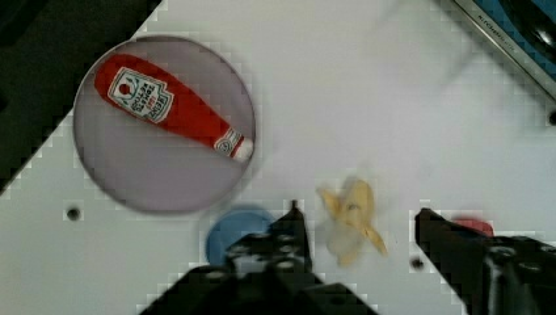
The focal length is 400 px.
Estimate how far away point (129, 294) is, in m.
0.550
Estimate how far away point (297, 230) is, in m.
0.139
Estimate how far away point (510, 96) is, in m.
0.584
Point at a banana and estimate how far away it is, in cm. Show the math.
Position in the image: (346, 226)
Edges: (342, 186), (358, 256)
Size in pixels = sqrt((358 - 342)^2 + (256 - 186)^2) = 72 px
Real size: about 10.1 cm
Depth = focal length * real size / size in pixels = 400 * 10.1 / 72 = 56.1 cm
